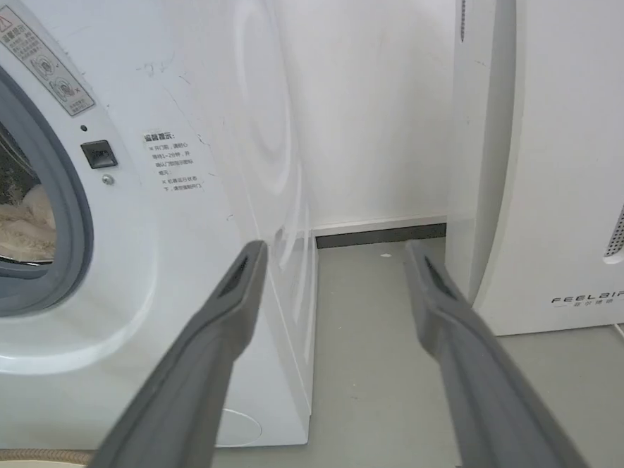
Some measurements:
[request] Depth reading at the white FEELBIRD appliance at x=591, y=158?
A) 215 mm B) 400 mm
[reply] B) 400 mm
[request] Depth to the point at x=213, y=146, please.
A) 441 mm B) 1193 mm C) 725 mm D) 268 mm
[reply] D) 268 mm
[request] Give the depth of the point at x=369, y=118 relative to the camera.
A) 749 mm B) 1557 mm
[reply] A) 749 mm
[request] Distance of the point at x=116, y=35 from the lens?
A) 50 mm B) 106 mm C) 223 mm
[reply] C) 223 mm
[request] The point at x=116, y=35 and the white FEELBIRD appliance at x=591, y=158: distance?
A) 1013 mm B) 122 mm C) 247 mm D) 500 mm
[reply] D) 500 mm
